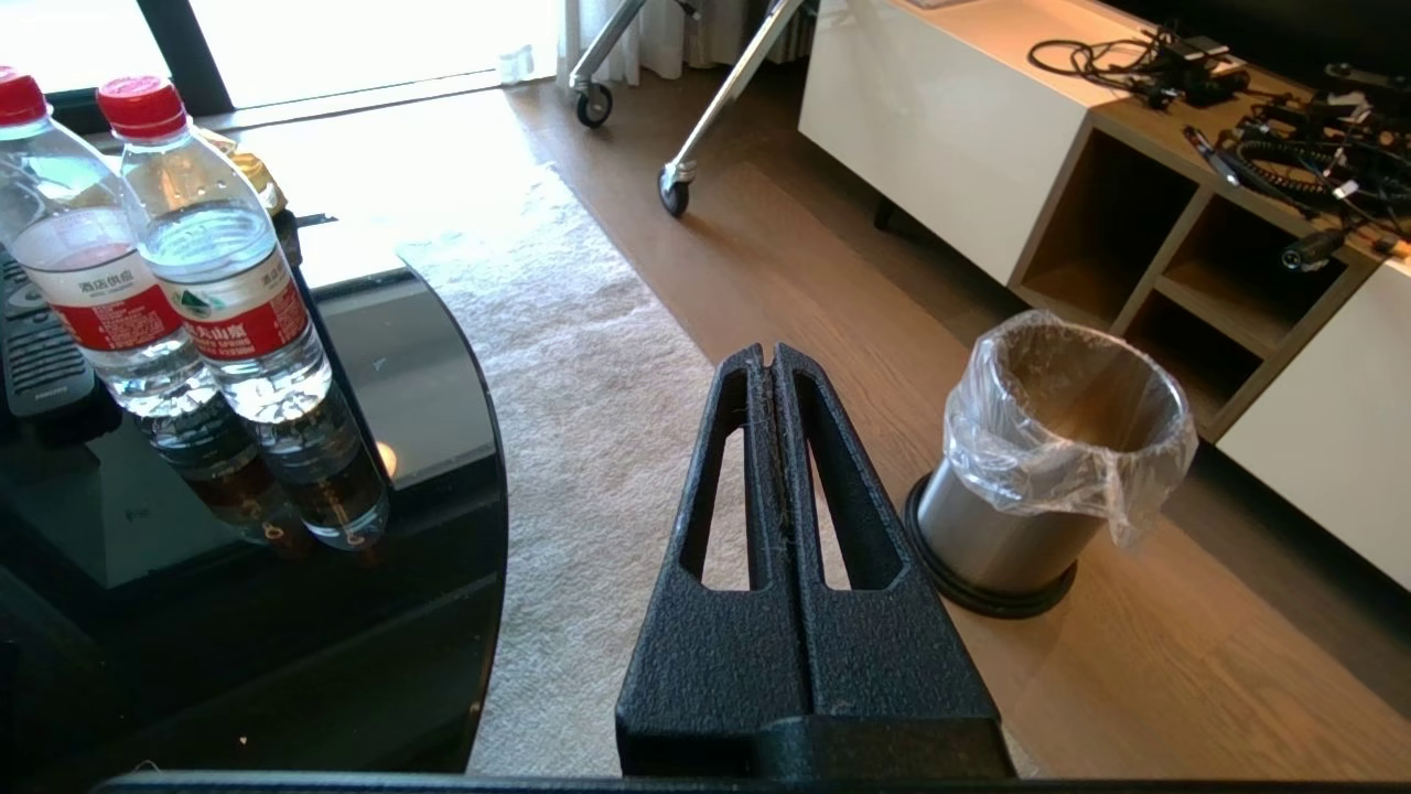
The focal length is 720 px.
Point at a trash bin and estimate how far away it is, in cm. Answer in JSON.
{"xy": [1095, 464], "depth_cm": 67.2}
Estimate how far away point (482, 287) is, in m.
1.277
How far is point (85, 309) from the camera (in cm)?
40.3
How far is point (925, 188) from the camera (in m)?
1.285
